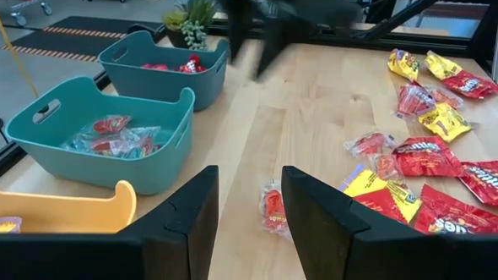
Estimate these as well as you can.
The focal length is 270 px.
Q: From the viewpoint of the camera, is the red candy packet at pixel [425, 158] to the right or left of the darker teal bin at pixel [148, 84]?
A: Right.
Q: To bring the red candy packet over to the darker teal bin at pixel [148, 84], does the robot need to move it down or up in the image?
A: Up.
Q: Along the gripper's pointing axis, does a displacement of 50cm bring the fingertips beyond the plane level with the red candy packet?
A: Yep.
